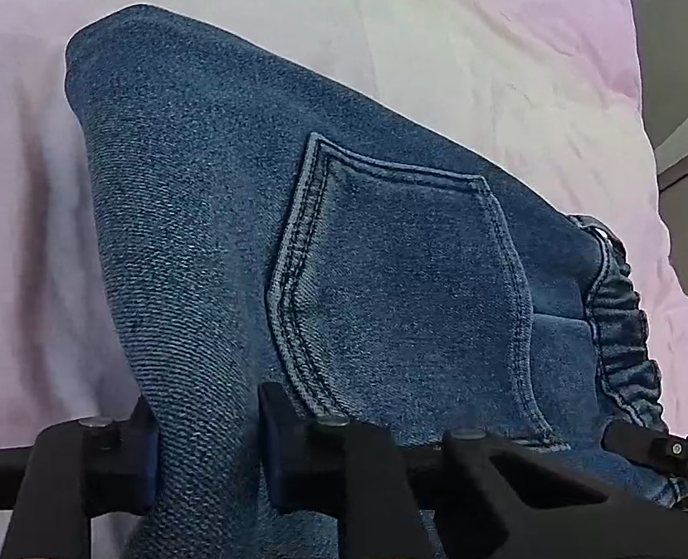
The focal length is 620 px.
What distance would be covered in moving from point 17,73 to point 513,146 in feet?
1.24

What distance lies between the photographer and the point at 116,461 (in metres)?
0.10

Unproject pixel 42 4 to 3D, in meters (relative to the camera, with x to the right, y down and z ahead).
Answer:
(-0.136, -0.128, 0.243)

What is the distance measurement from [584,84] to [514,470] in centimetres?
67.7

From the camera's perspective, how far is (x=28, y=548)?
0.205 ft

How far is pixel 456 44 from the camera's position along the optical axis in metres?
0.49

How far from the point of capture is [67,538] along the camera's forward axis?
66 millimetres

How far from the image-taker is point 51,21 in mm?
243

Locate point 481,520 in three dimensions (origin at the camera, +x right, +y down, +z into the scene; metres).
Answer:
(0.020, 0.034, 0.082)

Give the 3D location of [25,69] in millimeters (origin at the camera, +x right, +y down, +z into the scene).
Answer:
(-131, -88, 224)

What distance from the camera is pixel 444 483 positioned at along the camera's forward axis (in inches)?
3.86

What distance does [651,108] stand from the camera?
3.874 ft

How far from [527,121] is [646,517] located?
49.7cm

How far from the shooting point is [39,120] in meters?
0.22

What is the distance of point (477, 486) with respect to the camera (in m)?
0.09

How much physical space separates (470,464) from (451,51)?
1.447 ft

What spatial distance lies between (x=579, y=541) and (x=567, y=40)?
70.9 cm

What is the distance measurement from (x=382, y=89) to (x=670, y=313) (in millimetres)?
404
